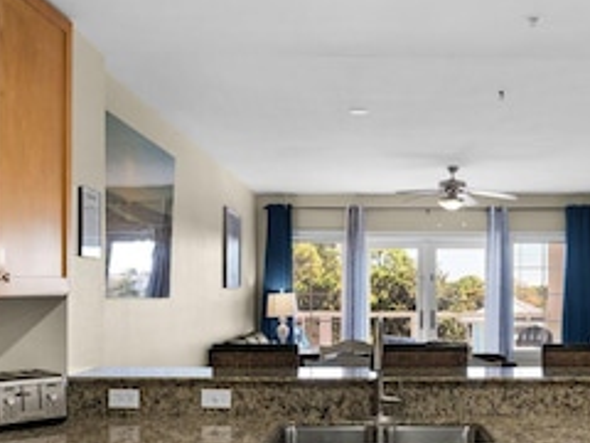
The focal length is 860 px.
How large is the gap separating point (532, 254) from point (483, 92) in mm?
5118

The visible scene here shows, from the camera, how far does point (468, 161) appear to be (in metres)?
7.16

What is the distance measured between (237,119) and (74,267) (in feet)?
7.70

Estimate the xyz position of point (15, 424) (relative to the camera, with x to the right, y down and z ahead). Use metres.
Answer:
(-0.93, 0.69, 2.93)

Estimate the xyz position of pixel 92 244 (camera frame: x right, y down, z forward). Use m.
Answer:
(-0.82, 0.10, 3.61)

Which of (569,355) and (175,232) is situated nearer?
(569,355)

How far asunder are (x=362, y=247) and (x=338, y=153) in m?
2.80

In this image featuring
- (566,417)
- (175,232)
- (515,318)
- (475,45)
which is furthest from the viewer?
(515,318)

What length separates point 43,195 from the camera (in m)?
3.00

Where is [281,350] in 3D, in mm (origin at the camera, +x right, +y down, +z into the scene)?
(-46, 497, 3269)

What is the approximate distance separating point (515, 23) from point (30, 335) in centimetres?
217

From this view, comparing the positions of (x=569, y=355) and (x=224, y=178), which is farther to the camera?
(x=224, y=178)

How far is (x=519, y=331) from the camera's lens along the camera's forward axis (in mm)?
9474

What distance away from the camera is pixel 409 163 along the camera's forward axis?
7314mm

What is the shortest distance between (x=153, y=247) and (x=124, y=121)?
79cm

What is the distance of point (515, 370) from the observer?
11.1 feet

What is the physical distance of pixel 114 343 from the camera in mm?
4503

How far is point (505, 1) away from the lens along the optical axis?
9.88 ft

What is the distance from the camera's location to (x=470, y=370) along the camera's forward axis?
3.22 meters

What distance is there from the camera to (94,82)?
12.3ft

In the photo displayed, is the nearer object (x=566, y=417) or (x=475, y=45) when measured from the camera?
(x=566, y=417)

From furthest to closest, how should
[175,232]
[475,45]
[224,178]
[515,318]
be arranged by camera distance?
[515,318] → [224,178] → [175,232] → [475,45]

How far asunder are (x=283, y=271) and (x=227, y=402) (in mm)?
6294
